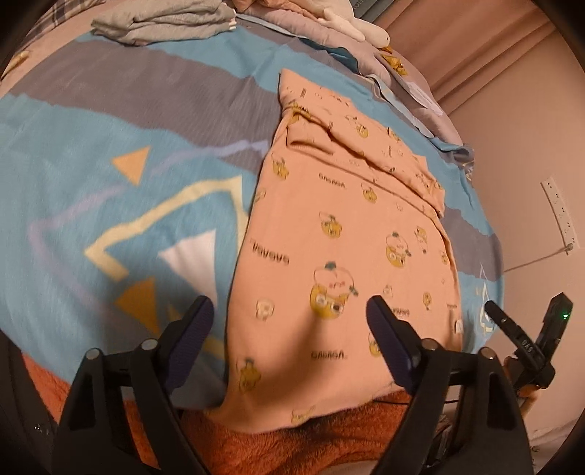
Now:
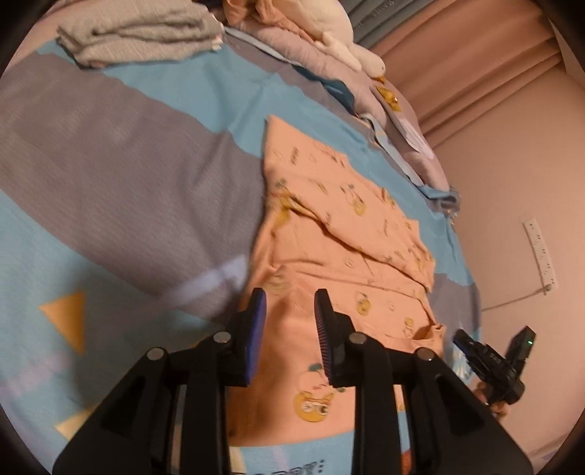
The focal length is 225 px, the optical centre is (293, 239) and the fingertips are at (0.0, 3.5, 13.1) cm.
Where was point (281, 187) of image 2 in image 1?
[292, 103]
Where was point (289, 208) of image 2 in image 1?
[299, 113]
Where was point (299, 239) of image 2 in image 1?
[307, 130]
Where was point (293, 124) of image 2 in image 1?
[302, 75]
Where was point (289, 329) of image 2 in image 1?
[301, 193]
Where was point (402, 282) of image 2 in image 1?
[409, 194]
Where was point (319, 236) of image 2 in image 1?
[325, 136]
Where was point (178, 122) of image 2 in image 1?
[214, 72]
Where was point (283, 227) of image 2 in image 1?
[294, 123]
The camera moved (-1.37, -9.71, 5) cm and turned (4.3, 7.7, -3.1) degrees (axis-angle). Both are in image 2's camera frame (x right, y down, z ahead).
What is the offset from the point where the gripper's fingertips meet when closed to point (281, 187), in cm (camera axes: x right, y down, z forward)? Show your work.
In image 1: (292, 103)
Lens distortion: too large to triangulate
Depth by eye ≈ 18.7 cm
Right of the camera = (x - centre x) · depth / focal length = (281 - 293) · 18.7 / 225 = -1.0 cm
Down from the camera = (y - centre y) · depth / focal length = (187 - 239) · 18.7 / 225 = -4.3 cm
From the fingertips = (right, down, depth) - fingertips = (-1.0, -4.3, 18.7) - (0.0, 3.5, 13.1) = (-1.0, -7.8, 5.6) cm
Is that point where the fingertips would close? no
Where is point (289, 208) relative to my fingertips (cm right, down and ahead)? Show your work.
In image 1: (299, 113)
Lens distortion: too large to triangulate
Depth by eye ≈ 18.3 cm
Right of the camera = (x - centre x) · depth / focal length = (289 - 293) · 18.3 / 225 = -0.3 cm
Down from the camera = (y - centre y) · depth / focal length = (208 - 239) · 18.3 / 225 = -2.5 cm
From the fingertips = (right, down, depth) - fingertips = (-0.3, -2.5, 18.3) - (0.0, 3.5, 13.1) = (-0.3, -6.0, 5.2) cm
Is that point where the fingertips would close? no
